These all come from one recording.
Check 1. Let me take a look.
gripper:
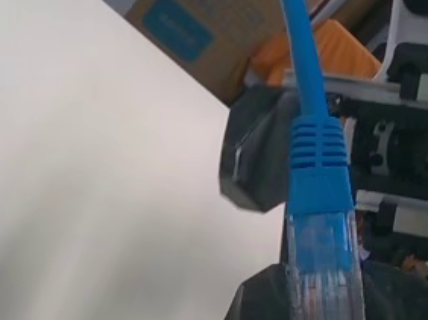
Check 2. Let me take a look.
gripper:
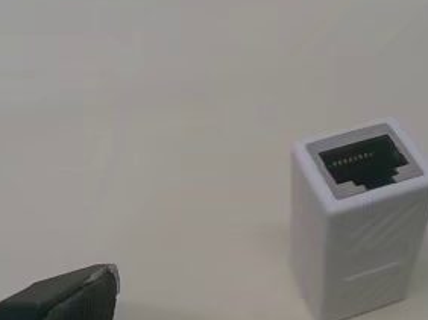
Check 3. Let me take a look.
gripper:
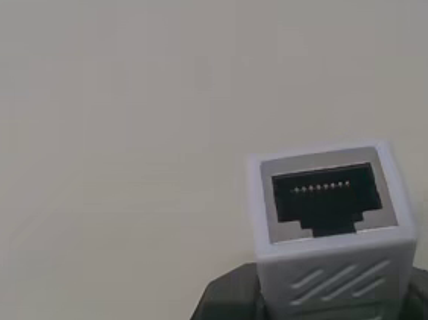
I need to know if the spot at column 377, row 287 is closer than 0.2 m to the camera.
Yep.
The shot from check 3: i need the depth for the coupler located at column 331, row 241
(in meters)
0.073 m.
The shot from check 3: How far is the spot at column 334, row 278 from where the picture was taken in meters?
0.075 m.
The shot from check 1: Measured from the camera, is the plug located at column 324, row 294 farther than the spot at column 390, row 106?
Nope.
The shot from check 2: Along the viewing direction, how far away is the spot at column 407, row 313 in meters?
0.111 m.
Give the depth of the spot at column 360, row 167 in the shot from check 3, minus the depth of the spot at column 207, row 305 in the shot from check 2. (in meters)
-0.038 m.
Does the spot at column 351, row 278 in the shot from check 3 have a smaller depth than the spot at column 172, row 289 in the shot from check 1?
Yep.
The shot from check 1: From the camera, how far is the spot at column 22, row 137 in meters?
0.348 m.
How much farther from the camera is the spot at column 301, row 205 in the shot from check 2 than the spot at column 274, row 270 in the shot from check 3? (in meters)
0.029 m.
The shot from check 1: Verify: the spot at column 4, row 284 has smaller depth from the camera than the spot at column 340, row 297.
Nope.
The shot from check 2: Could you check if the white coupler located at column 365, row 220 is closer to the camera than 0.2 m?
Yep.
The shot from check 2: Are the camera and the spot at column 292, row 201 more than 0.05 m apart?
Yep.
